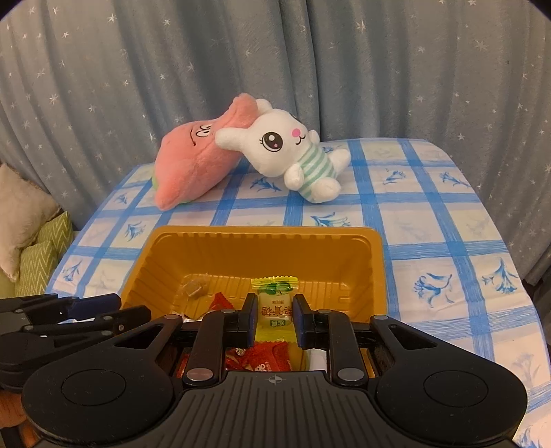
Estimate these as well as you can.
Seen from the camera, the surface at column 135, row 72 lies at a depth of 476 mm.
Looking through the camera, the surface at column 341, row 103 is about 498 mm away.
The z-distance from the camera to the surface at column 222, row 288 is 308 mm.
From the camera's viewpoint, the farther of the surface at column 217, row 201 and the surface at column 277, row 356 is the surface at column 217, row 201.
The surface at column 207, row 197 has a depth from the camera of 453 mm.
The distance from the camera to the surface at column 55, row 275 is 381 mm.
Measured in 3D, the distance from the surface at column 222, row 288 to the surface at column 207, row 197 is 207 mm.
